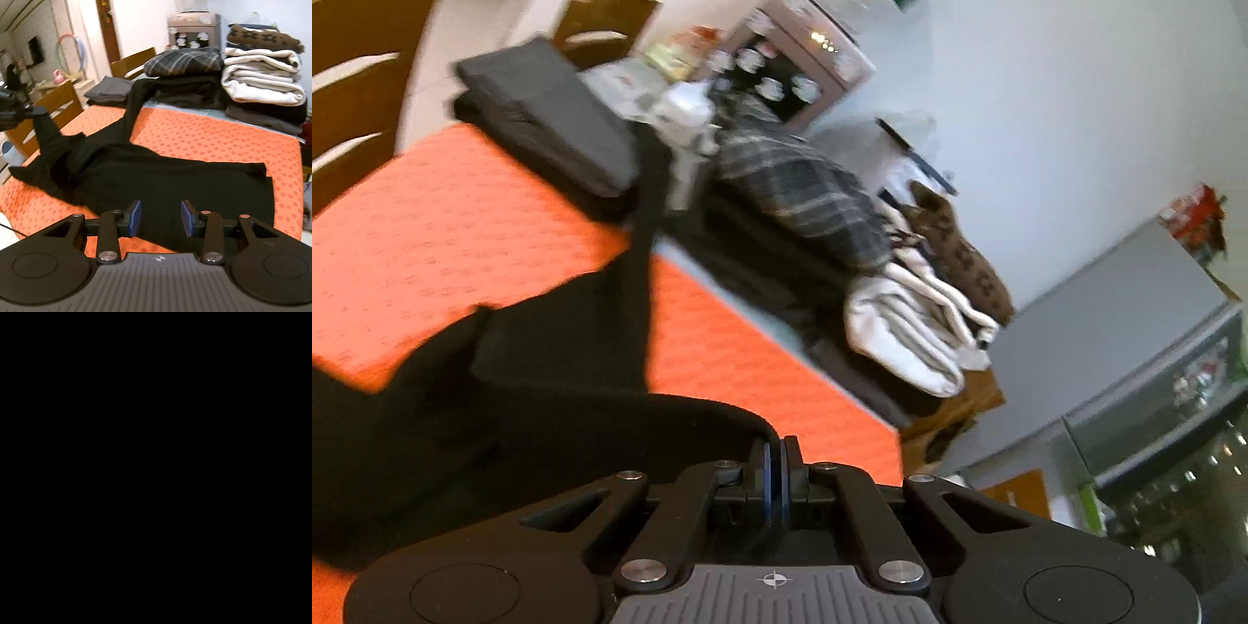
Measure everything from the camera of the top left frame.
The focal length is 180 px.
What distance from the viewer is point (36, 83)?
354.8cm

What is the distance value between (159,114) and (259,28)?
1.948ft

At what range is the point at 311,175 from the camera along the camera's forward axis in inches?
25.90

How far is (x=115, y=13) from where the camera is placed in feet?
3.563

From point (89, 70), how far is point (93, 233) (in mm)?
3415

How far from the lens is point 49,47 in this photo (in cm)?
281.1

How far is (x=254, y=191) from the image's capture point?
1.023 ft

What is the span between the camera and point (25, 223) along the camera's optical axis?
1.082 ft

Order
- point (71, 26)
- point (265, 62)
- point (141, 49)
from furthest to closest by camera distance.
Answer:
1. point (71, 26)
2. point (141, 49)
3. point (265, 62)

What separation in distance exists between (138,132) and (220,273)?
49.8 centimetres

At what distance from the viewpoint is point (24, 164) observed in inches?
19.80

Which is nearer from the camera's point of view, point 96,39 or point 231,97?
point 231,97

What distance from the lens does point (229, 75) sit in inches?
17.90

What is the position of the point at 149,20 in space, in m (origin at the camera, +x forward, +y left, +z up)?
(1.028, 0.058, 0.993)

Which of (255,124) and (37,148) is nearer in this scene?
(255,124)

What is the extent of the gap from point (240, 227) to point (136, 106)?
1.823ft

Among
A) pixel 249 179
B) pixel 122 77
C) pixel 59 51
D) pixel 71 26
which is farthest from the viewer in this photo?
pixel 59 51

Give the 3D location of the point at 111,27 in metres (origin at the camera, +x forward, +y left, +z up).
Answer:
(2.942, 0.946, 2.668)

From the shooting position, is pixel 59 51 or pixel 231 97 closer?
pixel 231 97

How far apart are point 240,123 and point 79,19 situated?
3150 millimetres

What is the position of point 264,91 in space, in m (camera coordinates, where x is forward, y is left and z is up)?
(0.405, -0.299, 0.182)

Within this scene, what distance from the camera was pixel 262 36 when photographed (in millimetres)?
340

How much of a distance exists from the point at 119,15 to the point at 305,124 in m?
1.530
